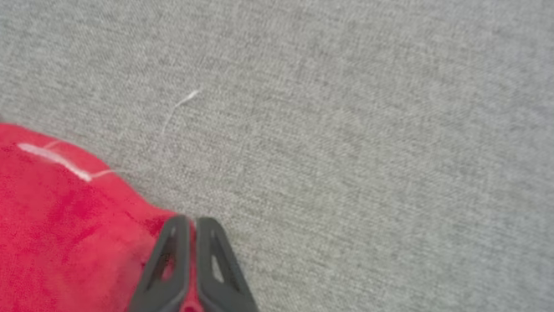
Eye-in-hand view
Prompt: Say which is nearer to the lens: pixel [312, 91] or pixel [490, 26]. Tell me briefly.
Response: For pixel [312, 91] versus pixel [490, 26], closer to the camera is pixel [312, 91].

Prompt: Camera distance of pixel [428, 273]? I need it in millimeters. Tell me briefly.
Response: The z-distance from the camera to pixel [428, 273] is 127 mm.

Prompt: I need the actual distance from pixel [312, 91] to pixel [89, 138], not the on-screen one. I need it in millimeters. Tell me briefly.
Response: In the real scene, pixel [312, 91] and pixel [89, 138] are separated by 73 mm, point to point.

Prompt: does the camera sit more than 80 mm from pixel [419, 61]
Response: yes

